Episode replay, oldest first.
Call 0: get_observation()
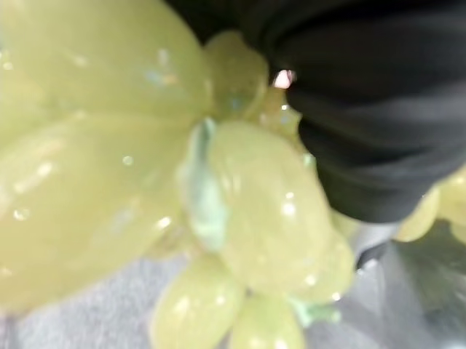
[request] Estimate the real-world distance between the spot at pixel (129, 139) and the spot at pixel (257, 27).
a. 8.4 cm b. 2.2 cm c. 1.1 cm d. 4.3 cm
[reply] d
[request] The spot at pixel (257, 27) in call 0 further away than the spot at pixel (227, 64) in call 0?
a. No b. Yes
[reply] a
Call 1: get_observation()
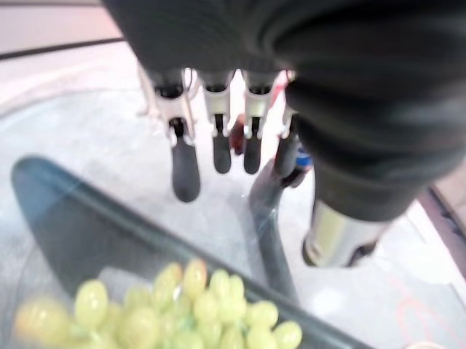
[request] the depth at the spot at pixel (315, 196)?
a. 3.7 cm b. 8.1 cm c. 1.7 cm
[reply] b
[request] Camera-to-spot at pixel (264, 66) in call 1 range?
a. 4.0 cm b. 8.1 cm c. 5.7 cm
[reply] b
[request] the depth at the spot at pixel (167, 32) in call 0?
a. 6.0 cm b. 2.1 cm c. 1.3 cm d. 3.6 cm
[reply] a
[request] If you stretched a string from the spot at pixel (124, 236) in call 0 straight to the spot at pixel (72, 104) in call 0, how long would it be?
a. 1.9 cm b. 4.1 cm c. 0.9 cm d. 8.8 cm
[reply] b
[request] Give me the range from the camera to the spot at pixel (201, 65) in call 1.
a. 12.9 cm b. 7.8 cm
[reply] b
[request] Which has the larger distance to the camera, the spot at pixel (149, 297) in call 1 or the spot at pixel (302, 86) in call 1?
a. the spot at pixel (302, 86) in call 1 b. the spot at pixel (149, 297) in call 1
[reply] b
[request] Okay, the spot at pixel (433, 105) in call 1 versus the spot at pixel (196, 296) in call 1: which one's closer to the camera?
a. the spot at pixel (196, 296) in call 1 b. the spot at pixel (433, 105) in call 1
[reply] b
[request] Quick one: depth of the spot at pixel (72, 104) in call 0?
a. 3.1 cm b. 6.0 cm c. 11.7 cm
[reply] b
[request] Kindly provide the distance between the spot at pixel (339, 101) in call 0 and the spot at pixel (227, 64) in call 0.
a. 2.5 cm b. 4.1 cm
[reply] b
